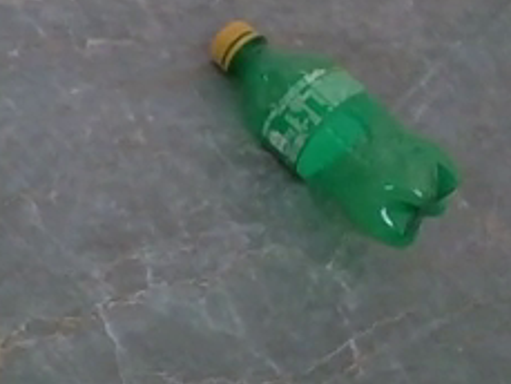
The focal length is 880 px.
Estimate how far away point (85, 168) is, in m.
0.442
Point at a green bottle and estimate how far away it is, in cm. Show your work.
Position in the image: (304, 103)
Edge pixels: (218, 33), (432, 216)
Size in the image = sqrt((432 - 218)^2 + (216 - 33)^2) = 282 px
Real size: about 16.4 cm
Distance = focal length * real size / size in the image = 880 * 16.4 / 282 = 51.2 cm
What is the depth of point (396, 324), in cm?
46.8
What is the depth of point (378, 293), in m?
0.478
